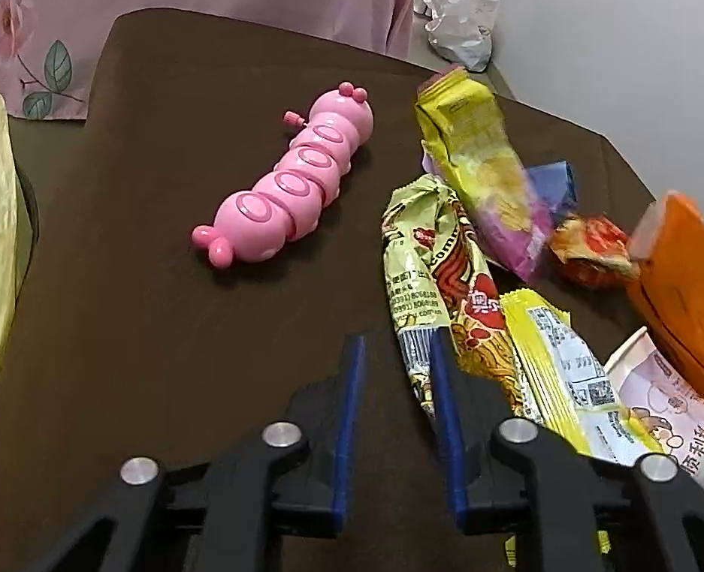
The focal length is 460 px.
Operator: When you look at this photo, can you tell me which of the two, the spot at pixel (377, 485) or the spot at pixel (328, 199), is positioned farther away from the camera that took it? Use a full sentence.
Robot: Depth comparison of the spot at pixel (377, 485) and the spot at pixel (328, 199): the farther is the spot at pixel (328, 199).
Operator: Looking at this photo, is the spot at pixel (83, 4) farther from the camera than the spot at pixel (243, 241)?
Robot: Yes.
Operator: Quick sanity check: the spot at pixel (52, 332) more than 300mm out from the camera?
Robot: No.
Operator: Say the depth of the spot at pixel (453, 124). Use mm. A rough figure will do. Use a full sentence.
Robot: The spot at pixel (453, 124) lies at roughly 225mm from the camera.
